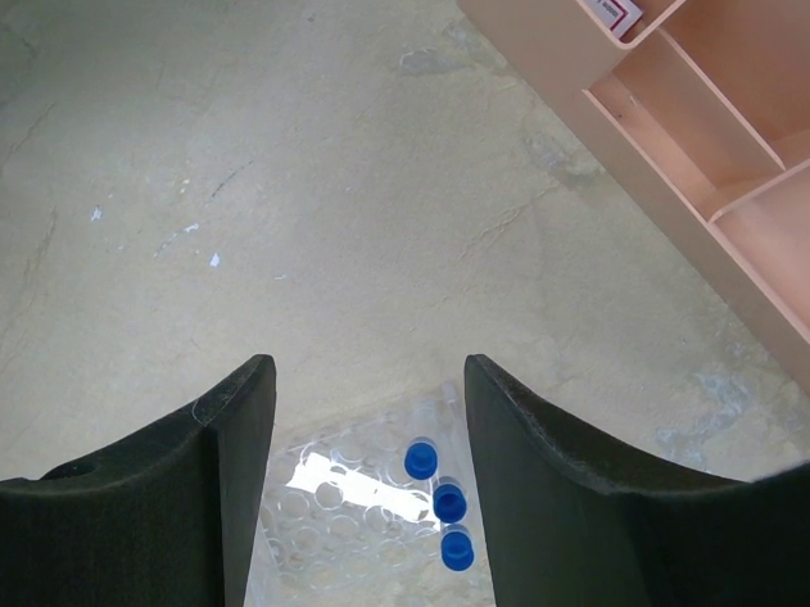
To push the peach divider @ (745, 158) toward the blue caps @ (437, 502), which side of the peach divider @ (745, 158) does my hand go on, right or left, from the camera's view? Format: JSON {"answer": "right"}
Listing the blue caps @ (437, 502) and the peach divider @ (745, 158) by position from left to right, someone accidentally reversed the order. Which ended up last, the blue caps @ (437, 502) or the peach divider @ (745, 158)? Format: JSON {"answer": "the blue caps"}
